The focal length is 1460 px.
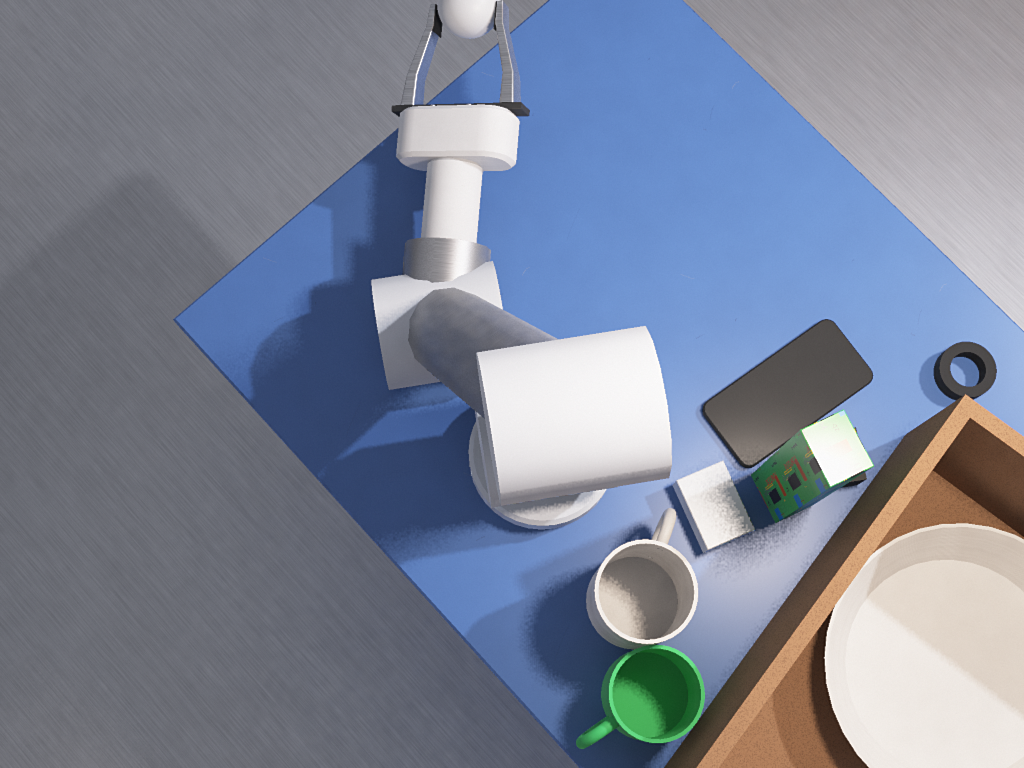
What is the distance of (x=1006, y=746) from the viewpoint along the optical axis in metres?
1.25

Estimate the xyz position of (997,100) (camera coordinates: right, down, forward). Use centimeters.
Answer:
(72.1, -42.1, 216.6)

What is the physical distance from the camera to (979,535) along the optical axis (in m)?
1.25

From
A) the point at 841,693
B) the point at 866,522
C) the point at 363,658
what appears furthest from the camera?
the point at 363,658

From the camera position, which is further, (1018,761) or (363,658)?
(363,658)

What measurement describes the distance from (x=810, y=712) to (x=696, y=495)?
0.21 m

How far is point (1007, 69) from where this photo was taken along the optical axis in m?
2.18

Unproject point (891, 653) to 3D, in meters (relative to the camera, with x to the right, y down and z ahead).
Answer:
(0.328, 0.233, 1.262)

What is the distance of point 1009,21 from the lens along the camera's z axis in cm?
219.4

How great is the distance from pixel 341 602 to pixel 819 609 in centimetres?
100.8

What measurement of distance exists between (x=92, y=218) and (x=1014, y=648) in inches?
55.87

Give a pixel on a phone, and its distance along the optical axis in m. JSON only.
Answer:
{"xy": [787, 393], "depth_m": 1.310}

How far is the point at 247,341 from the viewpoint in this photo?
4.338ft

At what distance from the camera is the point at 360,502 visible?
1.29 m

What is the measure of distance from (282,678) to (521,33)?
0.98m

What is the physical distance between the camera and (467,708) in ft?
6.44

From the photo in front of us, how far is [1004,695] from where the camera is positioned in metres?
1.25
